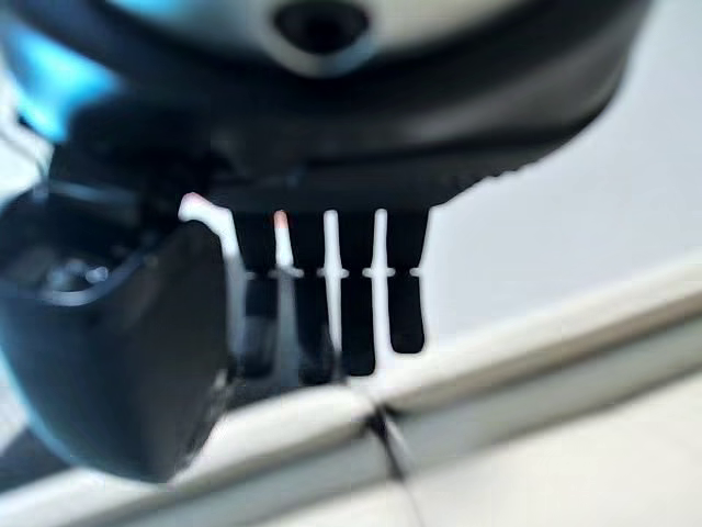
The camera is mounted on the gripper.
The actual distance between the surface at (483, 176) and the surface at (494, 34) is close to 2.7 centimeters.
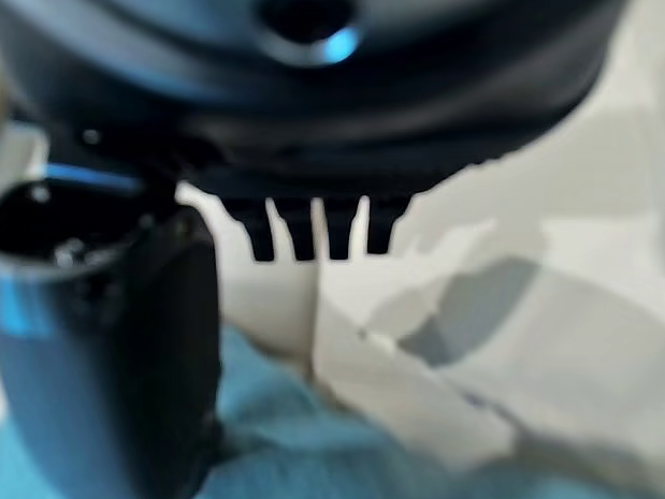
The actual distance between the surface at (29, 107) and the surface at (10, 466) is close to 15.7 centimeters.
